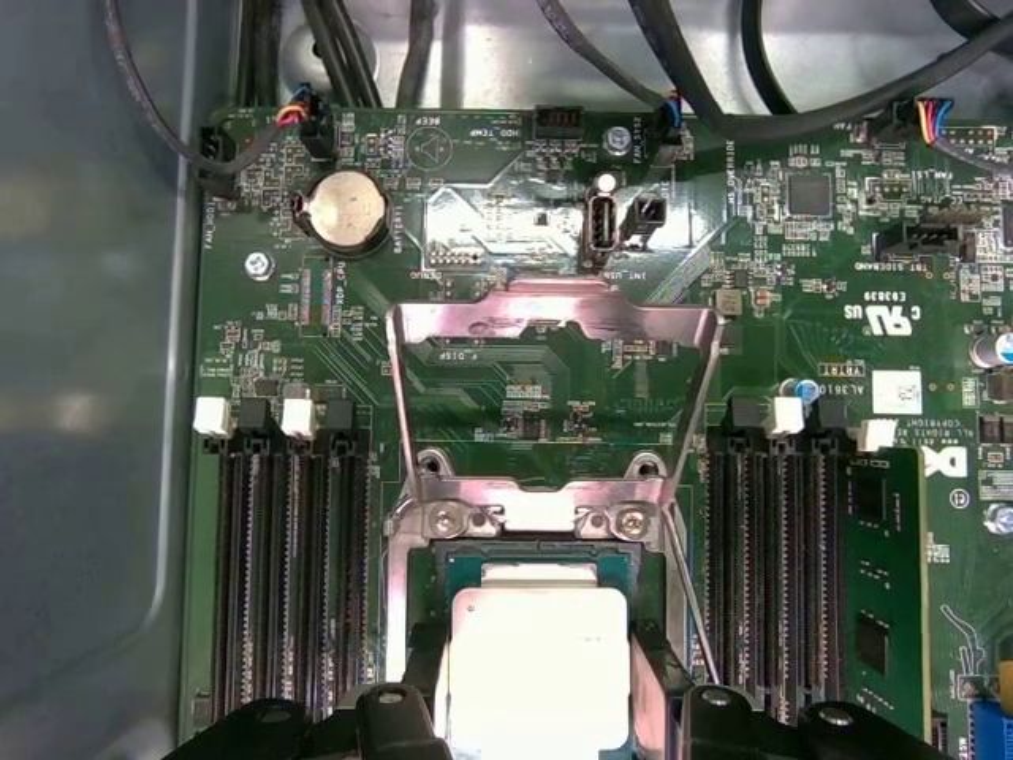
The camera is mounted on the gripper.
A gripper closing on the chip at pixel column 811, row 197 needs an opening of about 1.1 cm.
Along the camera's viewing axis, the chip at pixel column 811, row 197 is 16.7 cm out.
